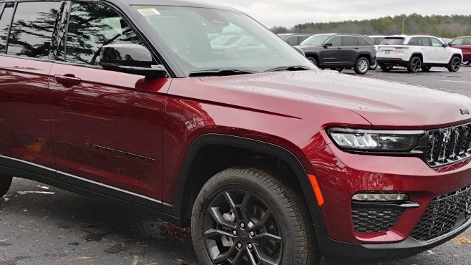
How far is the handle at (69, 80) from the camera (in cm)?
396.3
